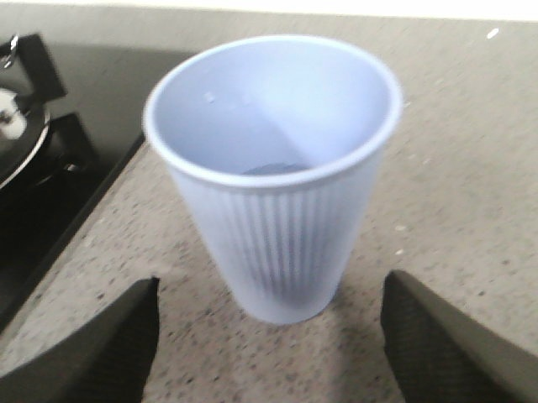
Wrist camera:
Tell me if the cup would slide into a 3 cm opening without touching the sides. Reply YES or NO.
NO.

what depth is the cup at
The photo places the cup at a depth of 17.5 cm.

